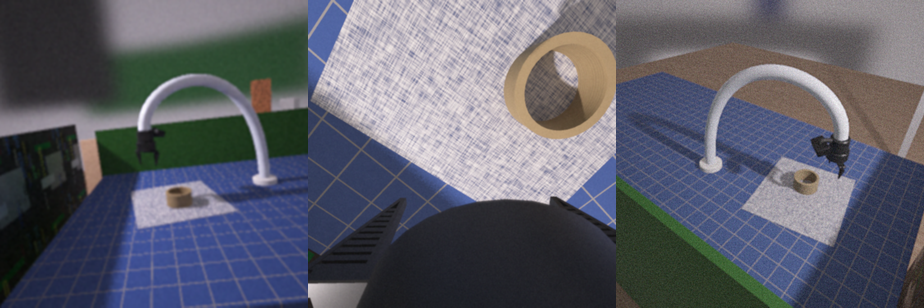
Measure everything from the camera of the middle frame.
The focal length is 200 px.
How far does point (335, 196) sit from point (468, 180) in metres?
0.183

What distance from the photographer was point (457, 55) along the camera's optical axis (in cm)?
21.6

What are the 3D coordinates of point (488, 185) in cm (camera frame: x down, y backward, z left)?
(4.2, -27.2, -3.6)

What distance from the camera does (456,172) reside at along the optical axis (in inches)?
10.42

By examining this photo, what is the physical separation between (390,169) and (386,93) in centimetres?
9.5

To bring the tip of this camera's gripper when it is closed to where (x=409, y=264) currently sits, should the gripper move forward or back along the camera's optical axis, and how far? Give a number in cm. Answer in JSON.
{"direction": "back", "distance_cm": 7.4}

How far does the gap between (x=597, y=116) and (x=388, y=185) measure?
0.255m

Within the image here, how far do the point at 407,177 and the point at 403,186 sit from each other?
0.048 feet

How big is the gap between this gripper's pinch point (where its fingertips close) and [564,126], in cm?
14.8

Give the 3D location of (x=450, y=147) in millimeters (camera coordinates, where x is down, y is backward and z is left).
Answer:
(-9, -252, 14)

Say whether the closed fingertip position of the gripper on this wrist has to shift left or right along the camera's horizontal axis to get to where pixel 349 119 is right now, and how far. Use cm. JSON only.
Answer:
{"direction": "left", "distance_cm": 14.1}

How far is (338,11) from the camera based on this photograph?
202mm

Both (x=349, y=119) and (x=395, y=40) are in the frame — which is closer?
(x=395, y=40)

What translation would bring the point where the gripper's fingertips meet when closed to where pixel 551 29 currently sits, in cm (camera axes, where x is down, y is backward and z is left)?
(-15.5, -10.1, -8.4)

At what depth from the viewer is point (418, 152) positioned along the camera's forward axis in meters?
0.254

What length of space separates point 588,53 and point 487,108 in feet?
0.353

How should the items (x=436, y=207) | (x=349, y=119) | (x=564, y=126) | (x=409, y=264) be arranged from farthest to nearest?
(x=436, y=207) > (x=349, y=119) > (x=564, y=126) > (x=409, y=264)

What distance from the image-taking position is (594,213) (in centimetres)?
29.4

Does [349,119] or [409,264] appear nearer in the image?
[409,264]

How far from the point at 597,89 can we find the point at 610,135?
0.278ft

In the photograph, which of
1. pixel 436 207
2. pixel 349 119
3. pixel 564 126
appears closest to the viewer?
pixel 564 126

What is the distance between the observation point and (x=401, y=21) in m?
0.205

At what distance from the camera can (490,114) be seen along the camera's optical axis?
0.239 meters

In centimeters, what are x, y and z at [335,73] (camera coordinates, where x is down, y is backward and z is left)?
(-8.8, -22.0, 13.8)

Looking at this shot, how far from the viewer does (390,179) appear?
26.8 cm

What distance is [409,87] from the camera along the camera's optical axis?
0.227 m
